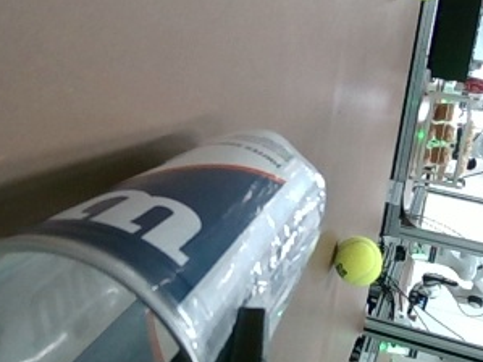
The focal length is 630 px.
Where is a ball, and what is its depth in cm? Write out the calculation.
Location: (357, 256)
Edges: (358, 236), (358, 285)
Span in pixels = 285 - 236 = 49 px
True span ≈ 6.7 cm
Depth = focal length × true span / span in pixels = 630 × 6.7 / 49 = 86.1 cm
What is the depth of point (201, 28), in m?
0.300
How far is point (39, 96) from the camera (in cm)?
19.2
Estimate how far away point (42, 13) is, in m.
0.187
